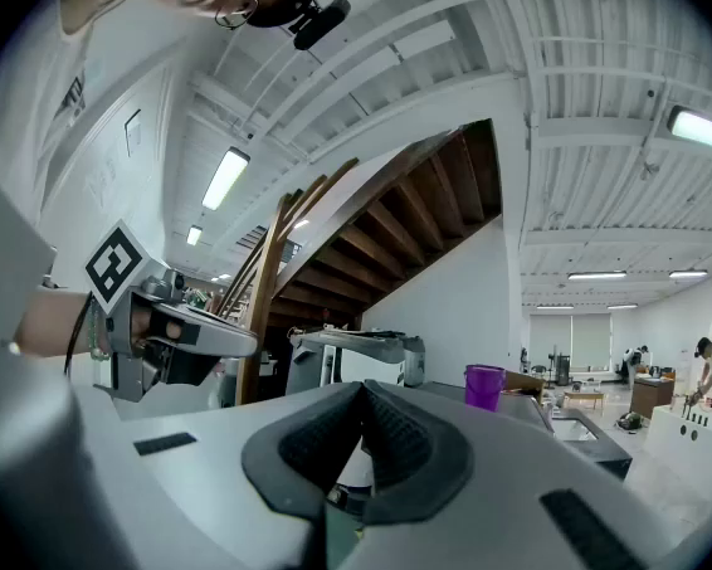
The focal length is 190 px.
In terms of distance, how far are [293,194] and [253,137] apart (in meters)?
0.735

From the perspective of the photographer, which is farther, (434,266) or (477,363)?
(434,266)

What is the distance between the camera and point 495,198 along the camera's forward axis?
5.389ft

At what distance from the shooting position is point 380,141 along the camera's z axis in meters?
1.164

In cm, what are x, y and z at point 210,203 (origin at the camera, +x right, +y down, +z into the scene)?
(-178.0, -99.5, 192.3)

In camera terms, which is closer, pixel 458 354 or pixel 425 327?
pixel 458 354

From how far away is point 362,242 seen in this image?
163.3 cm

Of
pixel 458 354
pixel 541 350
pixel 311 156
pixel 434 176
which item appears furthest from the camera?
pixel 541 350

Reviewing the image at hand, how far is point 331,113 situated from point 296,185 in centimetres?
76.6

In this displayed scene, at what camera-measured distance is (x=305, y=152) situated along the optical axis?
162.7 cm

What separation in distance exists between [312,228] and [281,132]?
1281 mm

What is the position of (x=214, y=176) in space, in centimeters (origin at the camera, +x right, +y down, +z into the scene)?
(-138.5, -104.7, 148.0)

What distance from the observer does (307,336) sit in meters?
1.164

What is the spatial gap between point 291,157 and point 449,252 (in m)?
2.025

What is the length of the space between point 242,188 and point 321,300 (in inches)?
70.81

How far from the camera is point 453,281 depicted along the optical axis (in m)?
1.983

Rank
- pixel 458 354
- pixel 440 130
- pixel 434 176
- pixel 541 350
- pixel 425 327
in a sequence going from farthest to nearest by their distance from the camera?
1. pixel 541 350
2. pixel 425 327
3. pixel 458 354
4. pixel 434 176
5. pixel 440 130

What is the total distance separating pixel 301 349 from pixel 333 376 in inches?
10.83

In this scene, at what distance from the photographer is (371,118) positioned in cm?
114.9

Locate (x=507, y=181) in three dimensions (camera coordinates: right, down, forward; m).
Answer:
(1.244, -0.870, 1.192)

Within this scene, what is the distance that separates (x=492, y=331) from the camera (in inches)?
64.83

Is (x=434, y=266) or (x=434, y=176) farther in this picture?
(x=434, y=266)

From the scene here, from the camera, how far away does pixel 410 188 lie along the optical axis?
4.412 feet
